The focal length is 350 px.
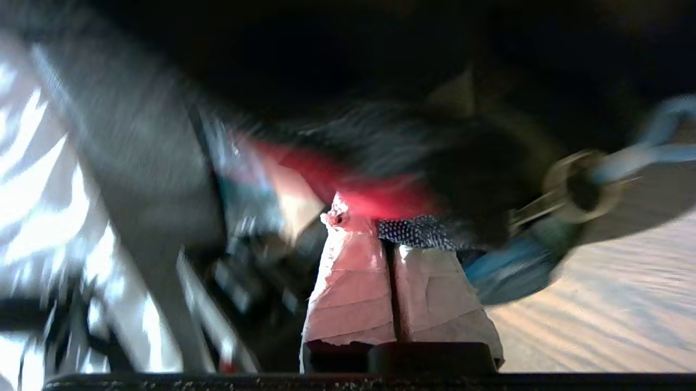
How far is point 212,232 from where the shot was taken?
85.1 cm

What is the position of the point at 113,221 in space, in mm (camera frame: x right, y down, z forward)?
(-479, 45, 710)

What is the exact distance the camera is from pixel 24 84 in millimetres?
574

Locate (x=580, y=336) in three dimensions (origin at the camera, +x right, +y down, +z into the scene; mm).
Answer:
(226, 133, 336)

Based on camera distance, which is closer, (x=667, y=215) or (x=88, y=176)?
(x=667, y=215)

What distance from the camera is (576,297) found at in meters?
0.33

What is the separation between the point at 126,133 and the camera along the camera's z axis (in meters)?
0.69

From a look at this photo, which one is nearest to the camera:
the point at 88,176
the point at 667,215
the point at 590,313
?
the point at 667,215

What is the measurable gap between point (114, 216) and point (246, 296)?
0.45 m

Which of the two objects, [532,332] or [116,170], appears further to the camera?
[116,170]

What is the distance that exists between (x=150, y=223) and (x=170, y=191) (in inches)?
3.13

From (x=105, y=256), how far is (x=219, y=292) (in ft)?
1.39

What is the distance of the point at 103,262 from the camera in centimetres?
71.0

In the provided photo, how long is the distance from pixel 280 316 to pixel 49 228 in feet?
1.75

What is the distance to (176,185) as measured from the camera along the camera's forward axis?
30.59 inches

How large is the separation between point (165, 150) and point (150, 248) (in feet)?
0.71

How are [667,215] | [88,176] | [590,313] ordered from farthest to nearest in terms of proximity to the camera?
[88,176], [590,313], [667,215]

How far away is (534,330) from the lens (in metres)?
0.37

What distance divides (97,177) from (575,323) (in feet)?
2.63

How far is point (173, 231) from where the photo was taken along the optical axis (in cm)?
79.0

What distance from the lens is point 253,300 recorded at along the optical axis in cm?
44.0

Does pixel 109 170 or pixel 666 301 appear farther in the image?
pixel 109 170

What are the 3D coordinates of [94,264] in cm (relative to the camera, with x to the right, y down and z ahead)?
(-51.0, 12.9, 69.9)
